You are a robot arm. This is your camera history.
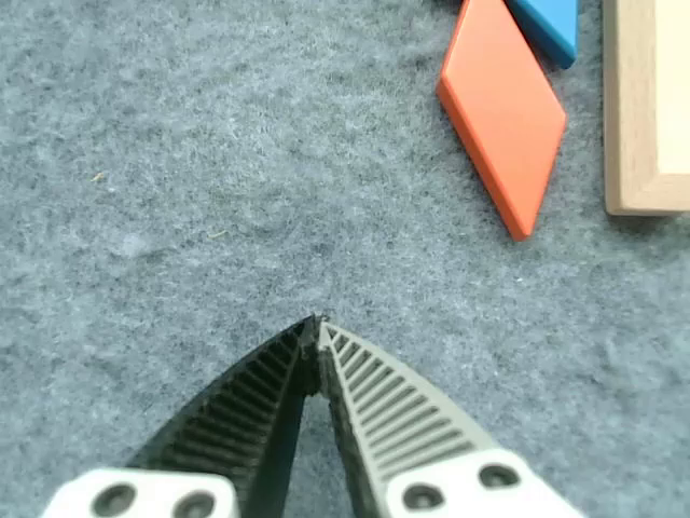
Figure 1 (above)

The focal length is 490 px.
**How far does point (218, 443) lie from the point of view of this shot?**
8.6 centimetres

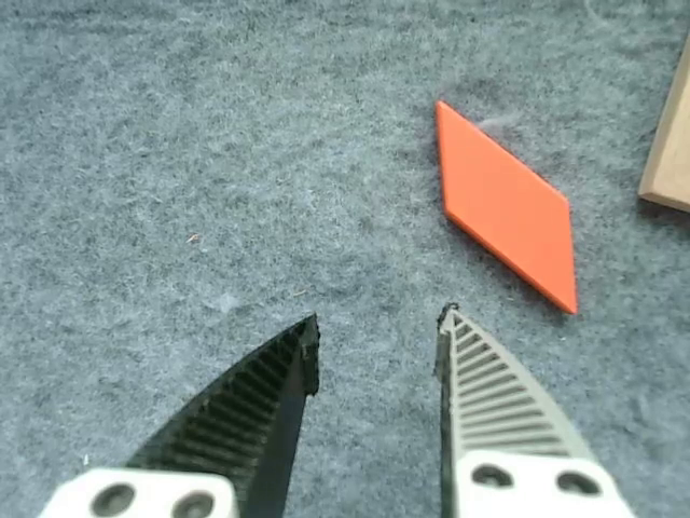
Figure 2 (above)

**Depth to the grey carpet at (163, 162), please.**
16.7 centimetres

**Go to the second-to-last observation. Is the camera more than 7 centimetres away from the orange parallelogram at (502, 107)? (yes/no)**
yes

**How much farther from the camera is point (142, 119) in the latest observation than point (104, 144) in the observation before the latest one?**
2.5 centimetres

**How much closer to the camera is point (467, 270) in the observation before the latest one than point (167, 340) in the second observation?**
3.1 centimetres

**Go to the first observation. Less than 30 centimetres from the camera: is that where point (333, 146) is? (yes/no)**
yes

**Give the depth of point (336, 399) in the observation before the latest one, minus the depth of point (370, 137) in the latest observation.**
-5.9 centimetres

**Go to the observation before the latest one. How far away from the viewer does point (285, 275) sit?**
13.5 centimetres

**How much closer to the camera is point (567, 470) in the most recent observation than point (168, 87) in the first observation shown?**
6.8 centimetres

